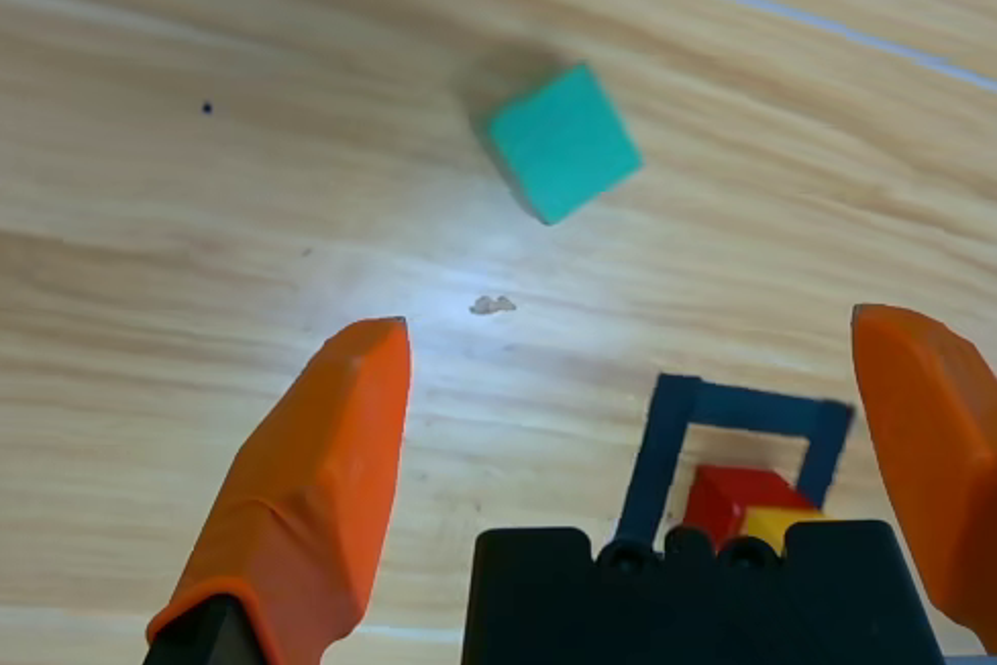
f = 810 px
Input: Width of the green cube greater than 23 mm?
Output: Yes.
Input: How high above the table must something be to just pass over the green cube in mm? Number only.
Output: 41
